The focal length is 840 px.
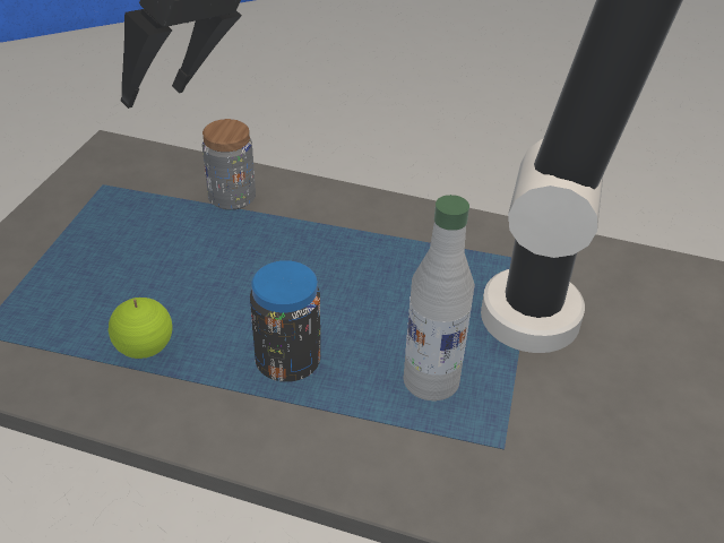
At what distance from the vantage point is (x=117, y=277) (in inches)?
39.43

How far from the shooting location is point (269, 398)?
0.868 meters

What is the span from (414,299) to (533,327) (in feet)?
0.577

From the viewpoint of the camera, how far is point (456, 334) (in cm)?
81.2

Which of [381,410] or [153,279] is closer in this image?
[381,410]

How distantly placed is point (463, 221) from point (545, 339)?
0.234m

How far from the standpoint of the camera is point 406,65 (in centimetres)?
281.1

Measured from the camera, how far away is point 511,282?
3.003 feet

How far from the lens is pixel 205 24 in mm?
882

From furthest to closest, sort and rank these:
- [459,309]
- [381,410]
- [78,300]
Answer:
[78,300] > [381,410] > [459,309]

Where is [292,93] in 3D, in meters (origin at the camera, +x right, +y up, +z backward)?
(-0.220, 0.563, -2.649)

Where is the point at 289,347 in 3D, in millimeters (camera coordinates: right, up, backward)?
(-73, -77, -844)

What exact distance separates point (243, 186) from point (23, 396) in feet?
1.247

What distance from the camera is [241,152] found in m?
1.053

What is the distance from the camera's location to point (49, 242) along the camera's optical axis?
1049mm

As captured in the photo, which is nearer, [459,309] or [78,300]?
[459,309]

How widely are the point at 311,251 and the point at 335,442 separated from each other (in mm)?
295

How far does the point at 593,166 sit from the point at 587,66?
10.1 centimetres

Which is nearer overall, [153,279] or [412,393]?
[412,393]

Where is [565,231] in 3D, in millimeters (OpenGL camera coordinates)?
(198, 39, -819)

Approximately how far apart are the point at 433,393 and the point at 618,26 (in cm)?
39.4

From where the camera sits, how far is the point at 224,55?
282.6cm

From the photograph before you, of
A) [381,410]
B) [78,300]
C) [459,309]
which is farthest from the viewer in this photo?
[78,300]
